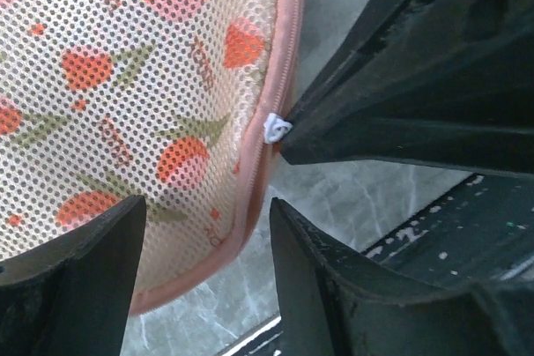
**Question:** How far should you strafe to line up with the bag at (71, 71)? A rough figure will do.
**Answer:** 6cm left.

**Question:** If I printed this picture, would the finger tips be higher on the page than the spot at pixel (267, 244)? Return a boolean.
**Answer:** True.

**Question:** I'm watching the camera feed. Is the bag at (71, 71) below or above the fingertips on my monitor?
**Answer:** Above.

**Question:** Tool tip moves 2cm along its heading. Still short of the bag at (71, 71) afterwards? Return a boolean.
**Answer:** True

